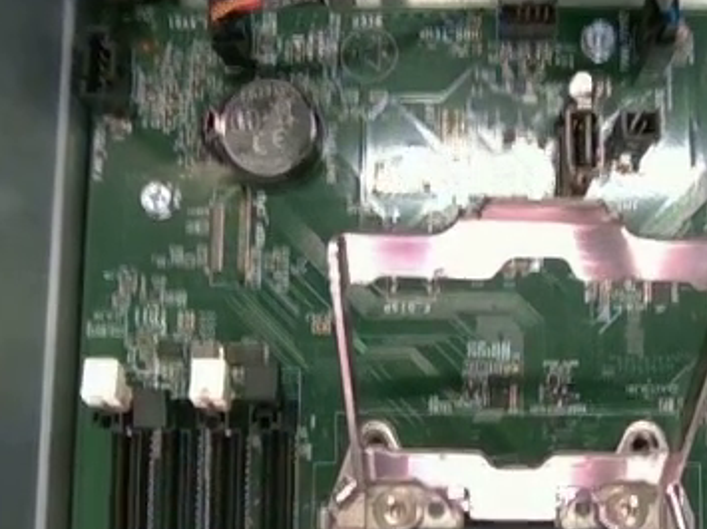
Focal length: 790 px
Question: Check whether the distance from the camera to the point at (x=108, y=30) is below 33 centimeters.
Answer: Yes

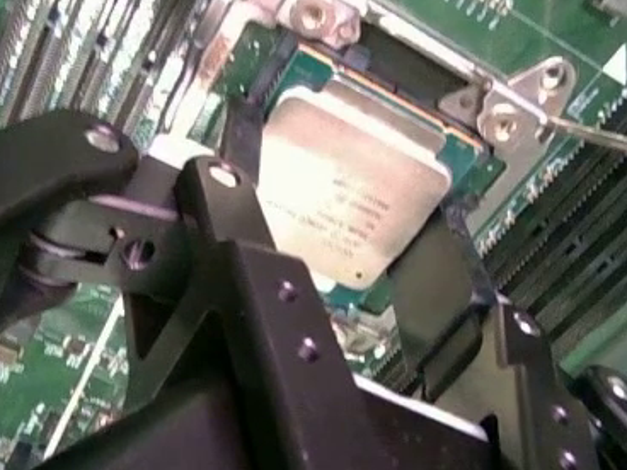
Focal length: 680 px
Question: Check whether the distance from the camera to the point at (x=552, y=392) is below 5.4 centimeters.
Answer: No

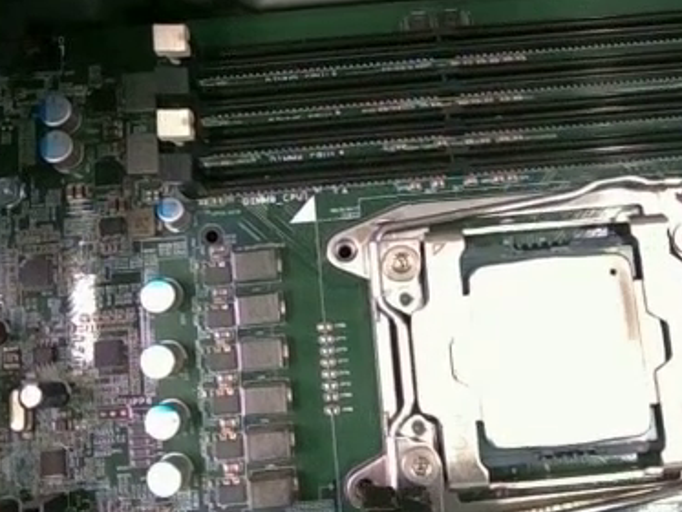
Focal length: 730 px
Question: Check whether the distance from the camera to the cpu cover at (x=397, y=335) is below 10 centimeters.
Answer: No

